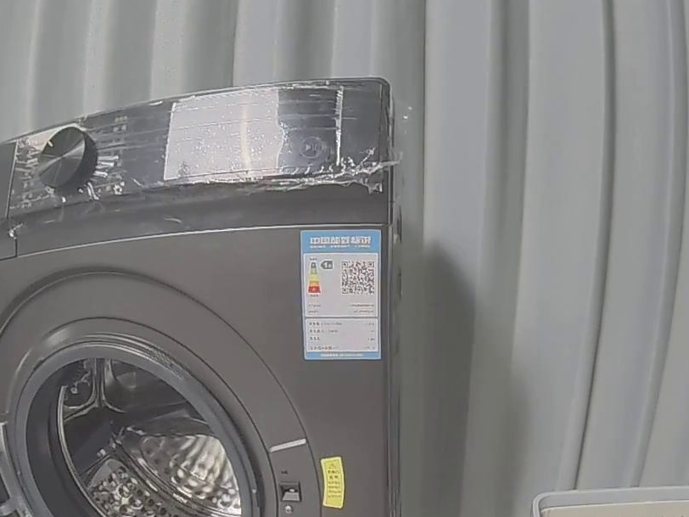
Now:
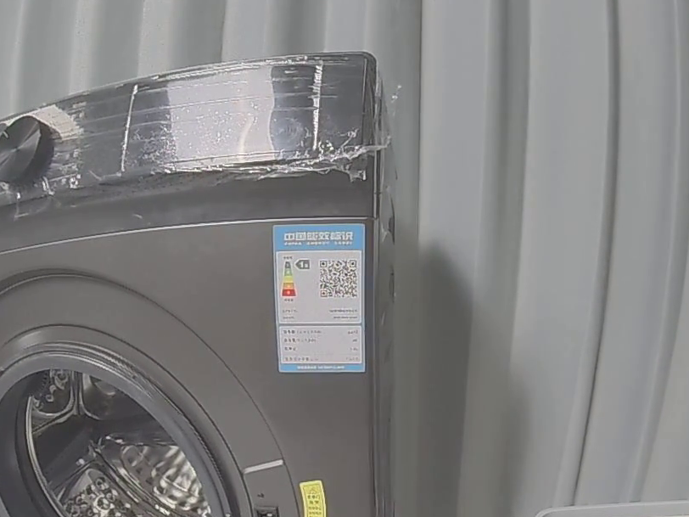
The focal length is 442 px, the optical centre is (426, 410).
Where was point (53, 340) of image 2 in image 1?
[92, 332]
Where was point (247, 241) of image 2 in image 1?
[276, 244]
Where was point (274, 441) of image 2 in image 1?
[298, 422]
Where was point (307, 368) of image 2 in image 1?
[330, 355]
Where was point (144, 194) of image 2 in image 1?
[184, 201]
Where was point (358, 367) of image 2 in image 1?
[375, 355]
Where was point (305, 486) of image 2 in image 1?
[325, 462]
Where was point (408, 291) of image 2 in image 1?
[413, 290]
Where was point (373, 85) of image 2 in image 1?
[388, 107]
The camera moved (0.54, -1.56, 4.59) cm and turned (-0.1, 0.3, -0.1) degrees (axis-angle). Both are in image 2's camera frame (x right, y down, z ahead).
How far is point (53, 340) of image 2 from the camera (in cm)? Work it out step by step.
Match in image 1: (92, 332)
Lens distortion: too large to triangulate
Depth by eye ≈ 32.3 cm
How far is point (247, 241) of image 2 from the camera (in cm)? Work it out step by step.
Match in image 1: (276, 244)
Lens distortion: too large to triangulate
Depth by eye ≈ 29.8 cm
